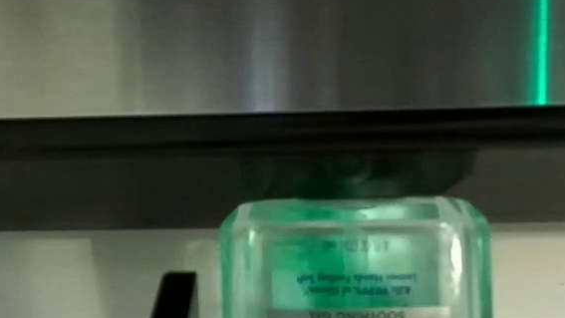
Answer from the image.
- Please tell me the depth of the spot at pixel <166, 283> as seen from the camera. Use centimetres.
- About 14.6 cm.
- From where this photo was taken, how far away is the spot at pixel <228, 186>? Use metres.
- 0.200 m from the camera.
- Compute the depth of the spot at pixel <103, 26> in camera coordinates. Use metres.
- Looks like 0.191 m.
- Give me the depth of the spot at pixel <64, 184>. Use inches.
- Estimated at 7.7 in.
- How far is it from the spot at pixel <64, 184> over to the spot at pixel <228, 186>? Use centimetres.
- It's about 4.5 cm.
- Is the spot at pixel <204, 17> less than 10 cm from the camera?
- no
